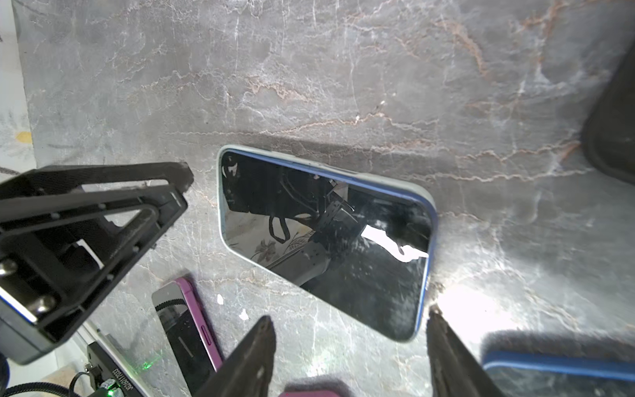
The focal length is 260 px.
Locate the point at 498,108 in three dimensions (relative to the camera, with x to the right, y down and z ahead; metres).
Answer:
(0.075, -0.035, 0.100)

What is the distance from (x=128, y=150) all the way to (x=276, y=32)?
222 millimetres

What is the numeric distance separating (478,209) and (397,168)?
0.04m

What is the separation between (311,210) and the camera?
151 millimetres

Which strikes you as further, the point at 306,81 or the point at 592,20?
the point at 306,81

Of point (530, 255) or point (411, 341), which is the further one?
point (411, 341)

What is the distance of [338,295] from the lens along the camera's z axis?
0.15 metres

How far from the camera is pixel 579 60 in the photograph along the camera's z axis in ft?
0.27

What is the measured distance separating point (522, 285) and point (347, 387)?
0.424 feet

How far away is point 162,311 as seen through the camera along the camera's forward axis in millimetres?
293

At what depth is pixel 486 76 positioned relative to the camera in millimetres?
100

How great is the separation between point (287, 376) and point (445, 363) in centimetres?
16.9

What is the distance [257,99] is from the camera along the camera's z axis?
0.577 feet

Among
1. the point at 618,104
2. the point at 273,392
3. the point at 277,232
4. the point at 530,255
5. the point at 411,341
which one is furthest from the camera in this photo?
the point at 273,392

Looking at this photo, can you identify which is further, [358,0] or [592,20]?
[358,0]

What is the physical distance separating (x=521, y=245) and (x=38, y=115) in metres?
0.61

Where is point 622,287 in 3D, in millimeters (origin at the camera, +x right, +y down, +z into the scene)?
(115, 32, 89)

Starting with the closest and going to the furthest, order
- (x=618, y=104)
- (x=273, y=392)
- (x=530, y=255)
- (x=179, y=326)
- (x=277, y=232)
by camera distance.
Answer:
(x=618, y=104) → (x=530, y=255) → (x=277, y=232) → (x=273, y=392) → (x=179, y=326)

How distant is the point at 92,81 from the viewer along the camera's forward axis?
12.24 inches

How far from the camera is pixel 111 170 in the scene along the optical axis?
0.18 meters

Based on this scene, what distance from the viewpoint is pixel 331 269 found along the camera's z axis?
153 millimetres

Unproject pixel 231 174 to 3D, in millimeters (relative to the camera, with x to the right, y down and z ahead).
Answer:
(-57, -16, 187)

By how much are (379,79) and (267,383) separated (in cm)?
12.4
